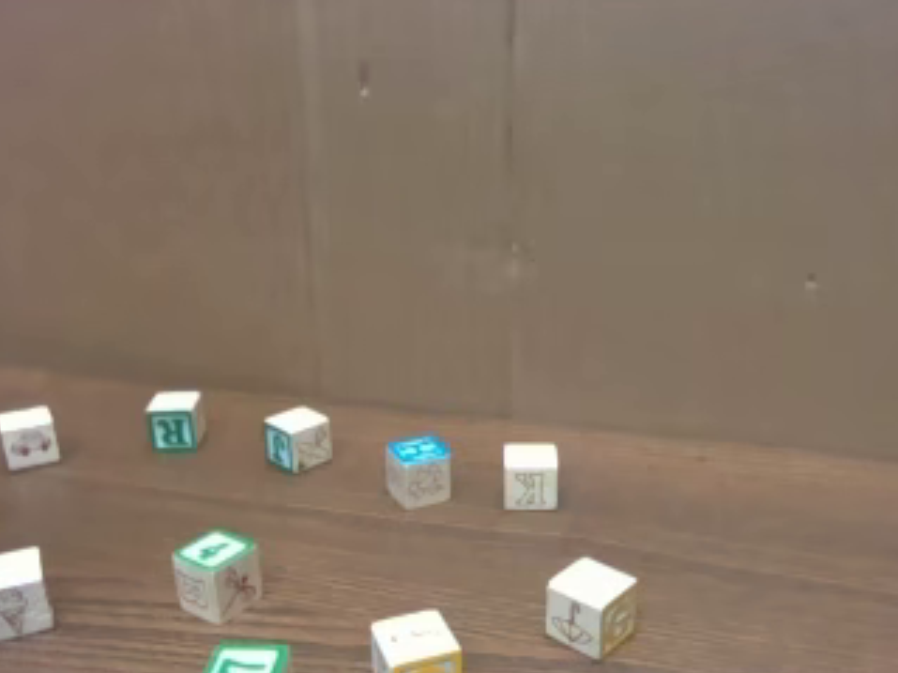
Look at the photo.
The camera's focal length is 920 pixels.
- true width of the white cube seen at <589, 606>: 42 mm.
